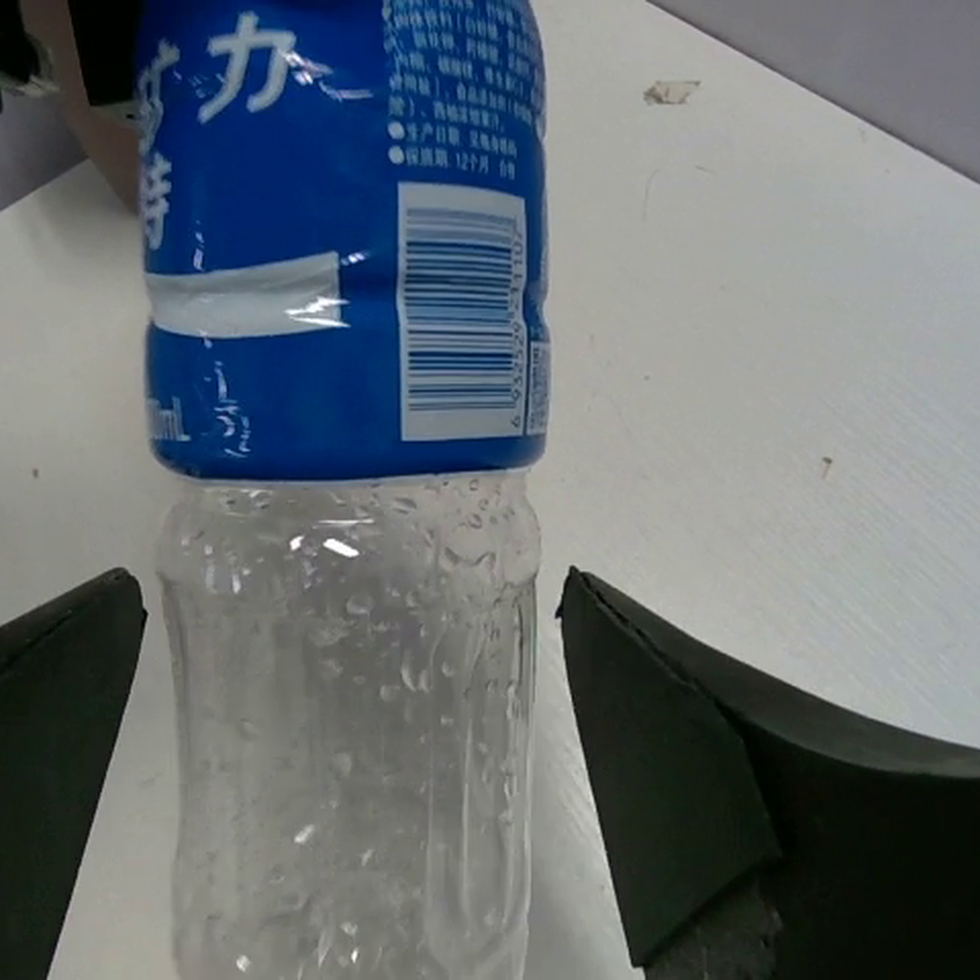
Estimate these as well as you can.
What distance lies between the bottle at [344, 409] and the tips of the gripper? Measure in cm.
5.1 cm.
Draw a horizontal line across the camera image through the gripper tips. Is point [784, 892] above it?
No.
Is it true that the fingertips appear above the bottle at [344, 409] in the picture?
No.
